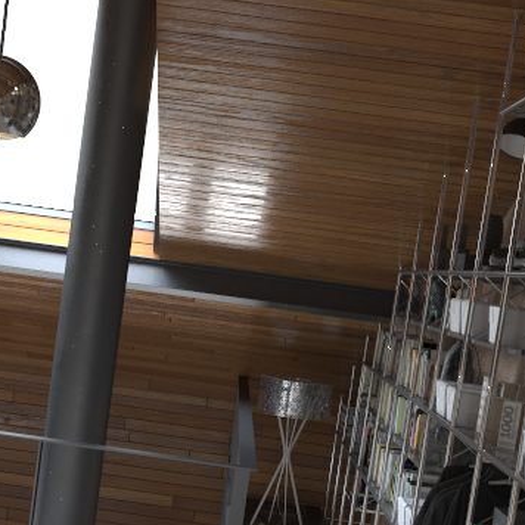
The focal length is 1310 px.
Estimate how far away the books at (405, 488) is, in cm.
637.6
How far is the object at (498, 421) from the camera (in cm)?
447.3
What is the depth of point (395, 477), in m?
6.539
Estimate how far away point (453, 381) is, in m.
5.776
